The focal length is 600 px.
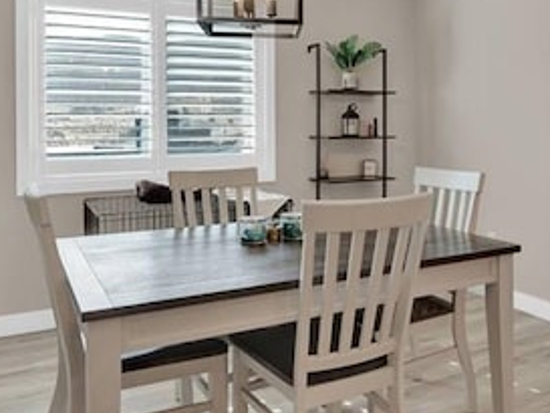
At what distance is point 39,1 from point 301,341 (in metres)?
2.89

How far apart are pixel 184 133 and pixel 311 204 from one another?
105 inches

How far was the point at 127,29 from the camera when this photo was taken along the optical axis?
3984 millimetres

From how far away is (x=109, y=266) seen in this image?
220 cm

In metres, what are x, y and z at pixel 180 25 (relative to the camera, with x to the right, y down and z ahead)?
(-0.65, -1.27, 4.14)

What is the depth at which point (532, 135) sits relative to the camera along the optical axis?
12.8ft

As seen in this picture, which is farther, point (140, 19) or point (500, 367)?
point (140, 19)

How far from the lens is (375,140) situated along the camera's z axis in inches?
193

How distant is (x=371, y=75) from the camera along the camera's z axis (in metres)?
4.82

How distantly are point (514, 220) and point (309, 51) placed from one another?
6.45 ft

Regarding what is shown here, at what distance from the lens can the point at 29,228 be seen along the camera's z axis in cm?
389

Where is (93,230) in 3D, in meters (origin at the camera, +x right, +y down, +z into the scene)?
(-1.08, 0.12, 3.83)

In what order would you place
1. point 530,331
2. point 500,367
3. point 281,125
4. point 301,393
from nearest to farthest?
point 301,393 → point 500,367 → point 530,331 → point 281,125

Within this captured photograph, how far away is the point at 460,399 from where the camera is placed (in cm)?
291

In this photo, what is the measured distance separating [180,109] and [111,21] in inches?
29.1

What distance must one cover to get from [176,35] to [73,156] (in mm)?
1055

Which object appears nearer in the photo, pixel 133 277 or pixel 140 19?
pixel 133 277

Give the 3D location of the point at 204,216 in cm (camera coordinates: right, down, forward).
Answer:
(-34, 4, 304)

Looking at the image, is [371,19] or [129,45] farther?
[371,19]

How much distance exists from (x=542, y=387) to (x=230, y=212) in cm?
182

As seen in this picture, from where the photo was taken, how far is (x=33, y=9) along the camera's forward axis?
3716 millimetres

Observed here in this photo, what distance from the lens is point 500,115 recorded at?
4152 mm

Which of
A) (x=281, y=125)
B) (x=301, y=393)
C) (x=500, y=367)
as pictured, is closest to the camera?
(x=301, y=393)
